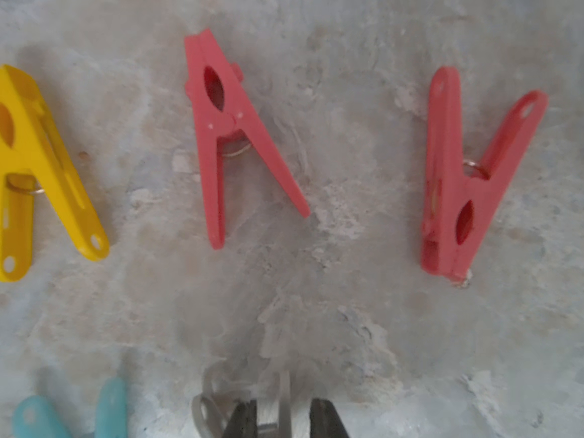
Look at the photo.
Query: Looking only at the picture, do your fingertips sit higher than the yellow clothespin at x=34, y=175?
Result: No.
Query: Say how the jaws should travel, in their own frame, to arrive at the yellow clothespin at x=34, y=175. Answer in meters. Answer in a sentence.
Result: The hand-frame displacement from the fingertips to the yellow clothespin at x=34, y=175 is 0.073 m left, 0.055 m up and 0.031 m forward.
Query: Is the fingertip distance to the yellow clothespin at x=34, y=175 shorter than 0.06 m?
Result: No
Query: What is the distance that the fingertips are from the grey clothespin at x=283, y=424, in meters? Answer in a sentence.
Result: The separation between the fingertips and the grey clothespin at x=283, y=424 measures 0.011 m.
